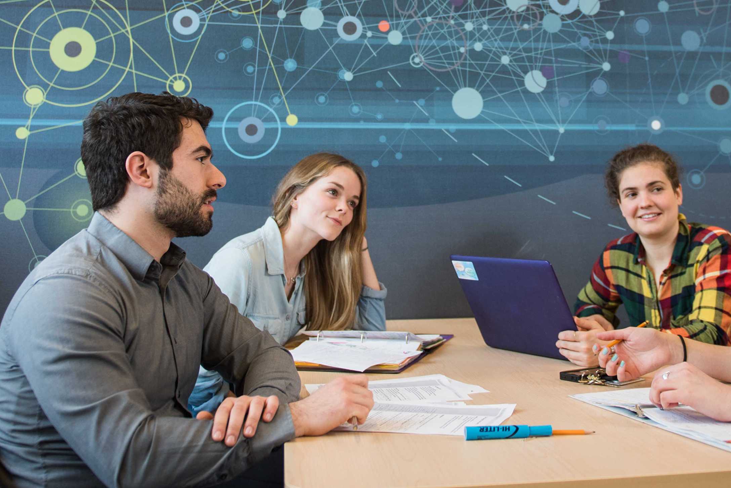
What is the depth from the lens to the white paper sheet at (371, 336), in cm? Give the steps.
Opposite edges: (300, 332), (442, 338)
Actual size across the view ≈ 40.0 cm
Size in the image = √((442 − 300)² + (338 − 332)²) = 142 px
Focal length ≈ 680 px
Depth = focal length × actual size / size in the image = 680 × 40.0 / 142 = 191.5 cm
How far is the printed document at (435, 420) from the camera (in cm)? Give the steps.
Opposite edges: (334, 429), (514, 404)
Actual size across the view ≈ 31.6 cm
Size in the image = √((514 − 334)² + (429 − 404)²) = 182 px
Depth = focal length × actual size / size in the image = 680 × 31.6 / 182 = 118.1 cm
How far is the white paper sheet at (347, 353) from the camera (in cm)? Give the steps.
Opposite edges: (289, 351), (419, 354)
Actual size across the view ≈ 32.9 cm
Size in the image = √((419 − 289)² + (354 − 351)²) = 130 px
Depth = focal length × actual size / size in the image = 680 × 32.9 / 130 = 172.1 cm
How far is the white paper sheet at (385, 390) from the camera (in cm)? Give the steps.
Opposite edges: (304, 387), (484, 389)
Actual size across the view ≈ 37.2 cm
Size in the image = √((484 − 304)² + (389 − 387)²) = 180 px
Depth = focal length × actual size / size in the image = 680 × 37.2 / 180 = 140.5 cm
